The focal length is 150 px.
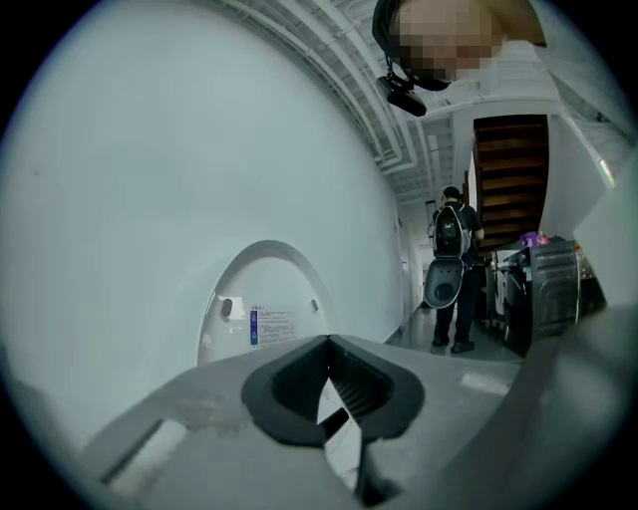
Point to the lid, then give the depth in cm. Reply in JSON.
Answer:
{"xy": [264, 319], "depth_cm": 33.6}

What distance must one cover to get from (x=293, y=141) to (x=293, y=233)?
17.26 inches

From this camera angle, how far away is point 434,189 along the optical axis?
2227 mm

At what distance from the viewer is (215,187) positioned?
12.51 inches

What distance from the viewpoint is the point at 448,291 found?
1.013 metres

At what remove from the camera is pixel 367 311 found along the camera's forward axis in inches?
37.77

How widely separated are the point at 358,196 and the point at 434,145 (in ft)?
4.939

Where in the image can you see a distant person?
(467, 299)

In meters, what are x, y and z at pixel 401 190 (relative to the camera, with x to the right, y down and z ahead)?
(1.506, -1.314, 2.575)

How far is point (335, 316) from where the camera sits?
18.55 inches

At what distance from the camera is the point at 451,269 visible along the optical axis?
3.398 feet

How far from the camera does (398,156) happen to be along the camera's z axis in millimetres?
1615

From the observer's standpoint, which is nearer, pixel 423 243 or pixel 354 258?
pixel 354 258

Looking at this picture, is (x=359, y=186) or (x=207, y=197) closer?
(x=207, y=197)

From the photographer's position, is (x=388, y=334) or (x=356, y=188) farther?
(x=388, y=334)

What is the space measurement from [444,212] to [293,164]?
132.8cm

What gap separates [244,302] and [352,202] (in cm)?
88.7

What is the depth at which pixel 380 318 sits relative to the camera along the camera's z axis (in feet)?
3.823

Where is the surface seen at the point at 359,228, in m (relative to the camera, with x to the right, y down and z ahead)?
(0.245, -0.203, 0.993)
